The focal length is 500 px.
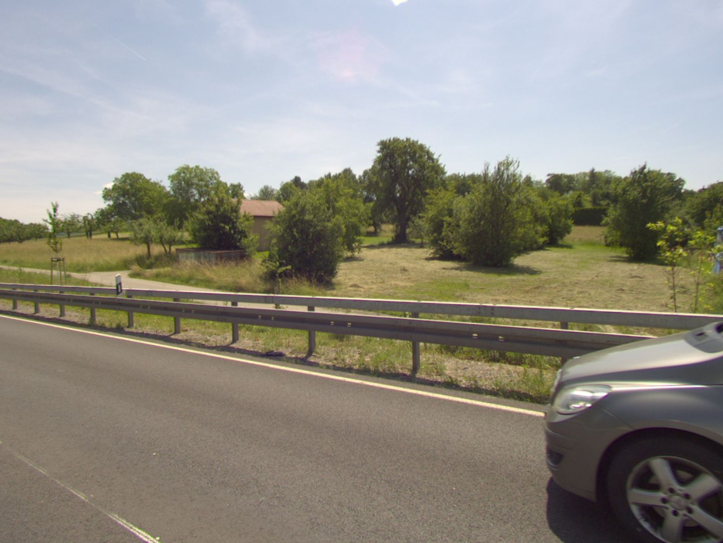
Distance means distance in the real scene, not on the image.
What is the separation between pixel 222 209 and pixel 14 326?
74.5 feet

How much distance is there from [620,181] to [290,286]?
35.6m

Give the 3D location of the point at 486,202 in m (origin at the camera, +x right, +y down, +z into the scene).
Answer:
(9.11, -4.92, 37.95)

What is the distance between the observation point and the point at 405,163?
226 feet

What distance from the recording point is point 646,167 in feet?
155

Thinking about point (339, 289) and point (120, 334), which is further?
point (339, 289)

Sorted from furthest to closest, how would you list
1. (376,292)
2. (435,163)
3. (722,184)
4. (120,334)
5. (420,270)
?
1. (435,163)
2. (722,184)
3. (420,270)
4. (376,292)
5. (120,334)

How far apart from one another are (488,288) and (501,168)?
45.7 ft

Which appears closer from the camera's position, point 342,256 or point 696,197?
point 342,256

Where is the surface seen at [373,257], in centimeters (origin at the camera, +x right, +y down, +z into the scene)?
(114, -144, 5156)

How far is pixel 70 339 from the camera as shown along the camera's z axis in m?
10.2

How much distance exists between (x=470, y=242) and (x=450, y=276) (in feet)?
17.1

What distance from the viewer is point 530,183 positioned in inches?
1540

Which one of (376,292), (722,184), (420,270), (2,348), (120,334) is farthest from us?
(722,184)

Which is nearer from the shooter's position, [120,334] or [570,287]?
[120,334]

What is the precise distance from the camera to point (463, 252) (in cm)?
3959

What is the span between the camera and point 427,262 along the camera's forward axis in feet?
144

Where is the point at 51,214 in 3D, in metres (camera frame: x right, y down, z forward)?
(-16.41, -2.95, 25.27)

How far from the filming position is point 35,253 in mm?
59030

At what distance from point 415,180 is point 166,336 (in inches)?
2435

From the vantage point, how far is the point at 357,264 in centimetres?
4316

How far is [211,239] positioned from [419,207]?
39224mm

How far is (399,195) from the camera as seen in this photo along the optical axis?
236 ft
